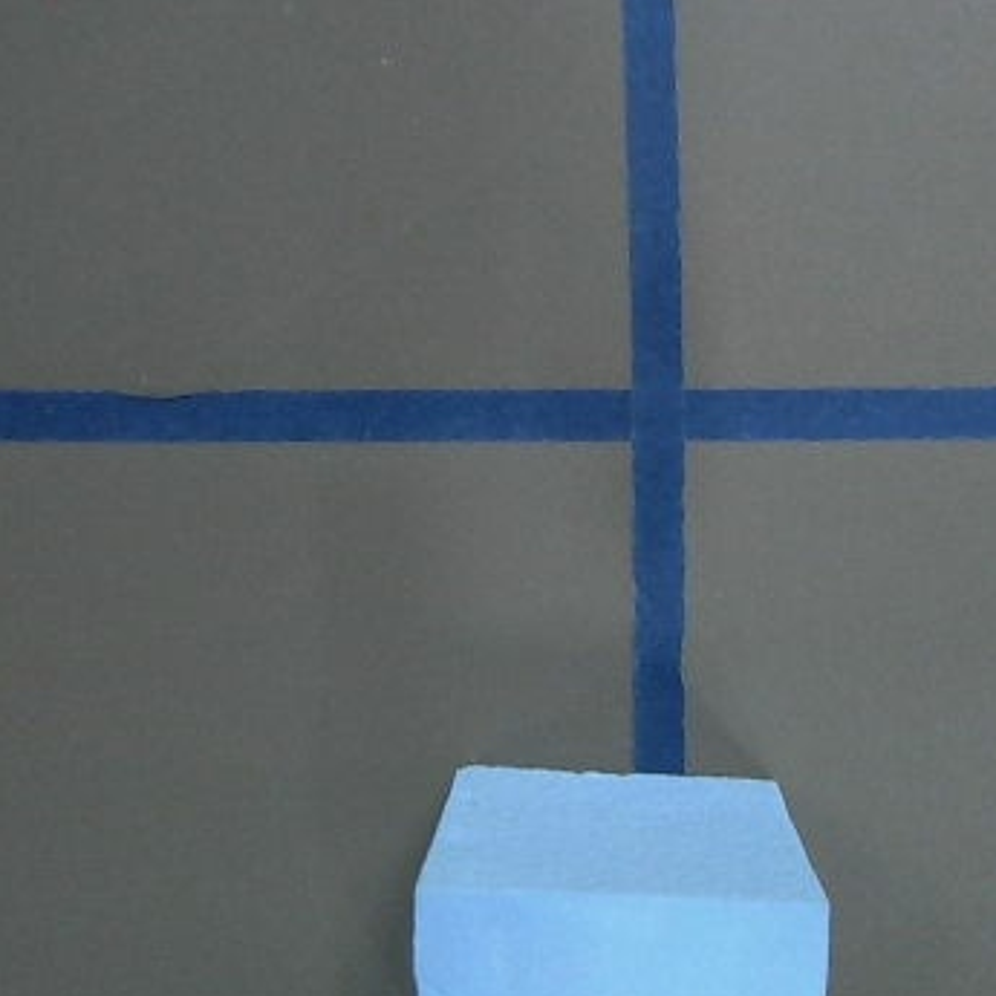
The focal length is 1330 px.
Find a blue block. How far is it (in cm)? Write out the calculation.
Position in the image: (607, 916)
Endpoints: (417, 913), (827, 913)
Span in the image = 827 - 417 = 410 px
True span ~ 5.6 cm
Distance from the camera = focal length * true span / span in the image = 1330 * 5.6 / 410 = 18.2 cm
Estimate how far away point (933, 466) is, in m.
0.251
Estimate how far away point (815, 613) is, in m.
0.251
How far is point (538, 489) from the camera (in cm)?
25.3
